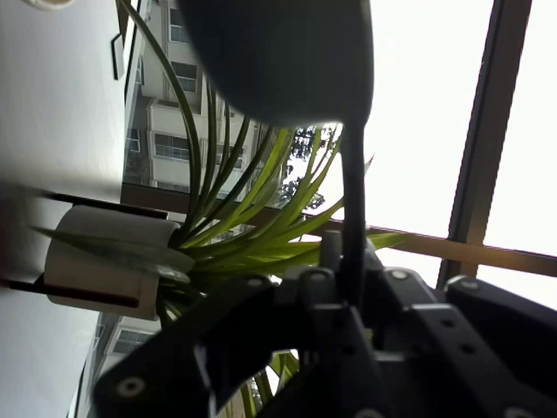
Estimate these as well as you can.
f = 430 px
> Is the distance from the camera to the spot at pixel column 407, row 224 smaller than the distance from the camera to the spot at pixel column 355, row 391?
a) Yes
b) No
b
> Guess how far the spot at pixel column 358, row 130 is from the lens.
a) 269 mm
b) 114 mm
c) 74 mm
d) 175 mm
b
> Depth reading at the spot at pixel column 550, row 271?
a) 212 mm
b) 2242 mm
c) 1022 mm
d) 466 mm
c
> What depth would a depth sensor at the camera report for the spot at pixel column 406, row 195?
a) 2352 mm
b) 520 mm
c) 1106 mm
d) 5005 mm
c
